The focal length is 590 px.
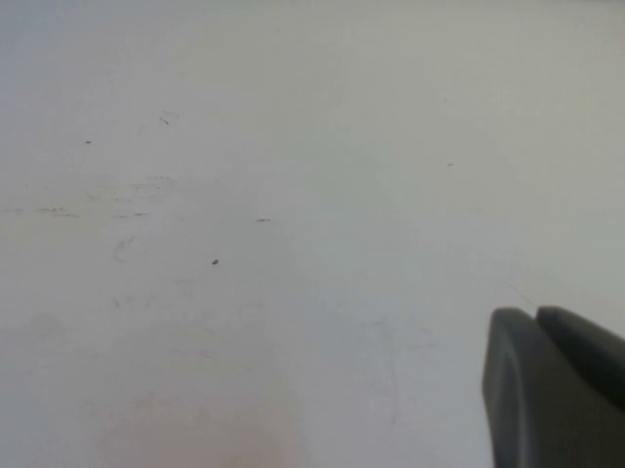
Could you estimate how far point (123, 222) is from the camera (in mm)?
380

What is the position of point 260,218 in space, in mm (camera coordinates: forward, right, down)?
(381, -29, -14)

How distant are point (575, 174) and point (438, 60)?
181mm

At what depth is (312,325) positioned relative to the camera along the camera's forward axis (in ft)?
1.021

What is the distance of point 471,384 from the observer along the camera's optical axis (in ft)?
0.908

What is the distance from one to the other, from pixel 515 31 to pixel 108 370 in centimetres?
48.8

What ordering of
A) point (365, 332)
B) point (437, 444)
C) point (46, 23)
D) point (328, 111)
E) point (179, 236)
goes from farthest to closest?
point (46, 23) → point (328, 111) → point (179, 236) → point (365, 332) → point (437, 444)

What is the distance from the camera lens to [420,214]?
1.245 feet

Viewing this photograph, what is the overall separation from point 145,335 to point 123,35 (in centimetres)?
36.4

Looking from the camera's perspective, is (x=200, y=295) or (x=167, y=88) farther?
(x=167, y=88)

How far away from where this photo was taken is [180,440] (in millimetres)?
257

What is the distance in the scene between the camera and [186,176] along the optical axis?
41.3cm

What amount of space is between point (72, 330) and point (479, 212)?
25.3cm

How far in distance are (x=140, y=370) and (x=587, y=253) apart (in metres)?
0.258

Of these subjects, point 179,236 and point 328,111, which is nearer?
point 179,236

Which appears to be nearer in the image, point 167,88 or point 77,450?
point 77,450

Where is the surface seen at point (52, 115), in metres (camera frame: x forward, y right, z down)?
(0.472, -0.200, -0.100)

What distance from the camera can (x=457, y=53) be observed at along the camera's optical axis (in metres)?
0.543

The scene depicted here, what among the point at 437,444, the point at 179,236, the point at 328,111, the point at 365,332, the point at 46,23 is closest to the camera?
the point at 437,444

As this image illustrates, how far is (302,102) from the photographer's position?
48.5 cm

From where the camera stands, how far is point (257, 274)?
1.123 ft

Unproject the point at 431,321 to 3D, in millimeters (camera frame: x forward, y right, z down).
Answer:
(310, 66, 42)

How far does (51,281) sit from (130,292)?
1.92 inches
